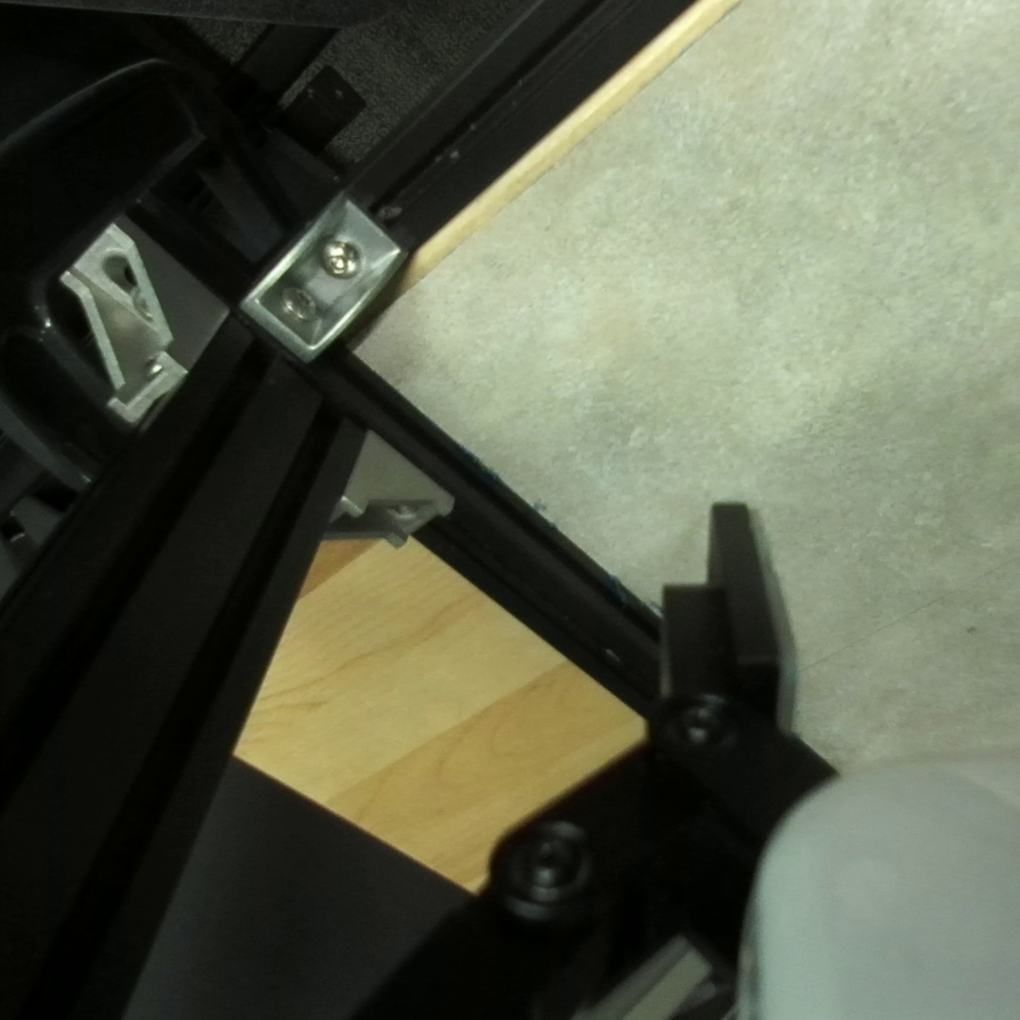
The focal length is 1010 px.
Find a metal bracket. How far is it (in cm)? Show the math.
Pixel: (325, 281)
Edges: (274, 335), (377, 224)
Span in pixels = sqrt((377 - 274)**2 + (335 - 224)**2) = 151 px
Physical span ~ 3.4 cm
Distance from the camera = focal length * physical span / span in pixels = 1010 * 3.4 / 151 = 22.7 cm
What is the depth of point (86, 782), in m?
0.143
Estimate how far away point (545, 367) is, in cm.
25.2
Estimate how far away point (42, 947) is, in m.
0.127
